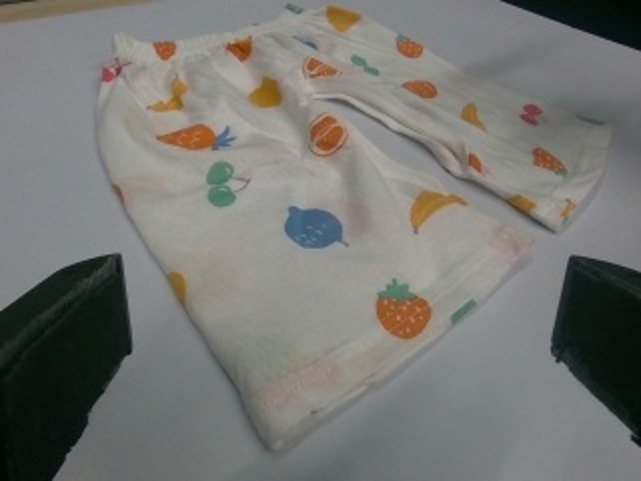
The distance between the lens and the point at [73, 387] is 6.8 centimeters.
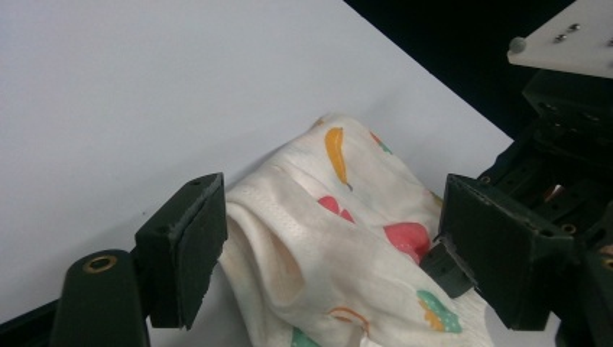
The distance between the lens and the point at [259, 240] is 11.8 centimeters.
